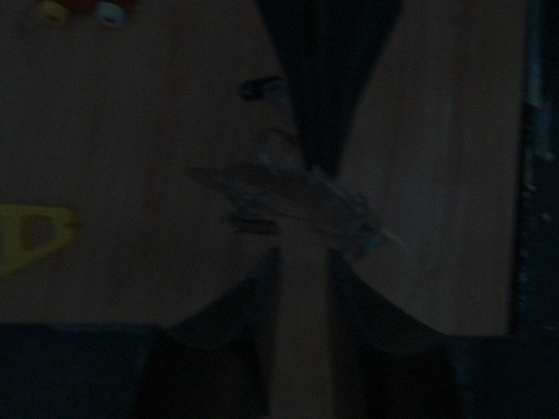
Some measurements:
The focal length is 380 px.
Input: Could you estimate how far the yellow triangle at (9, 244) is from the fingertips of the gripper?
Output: 14.4 in
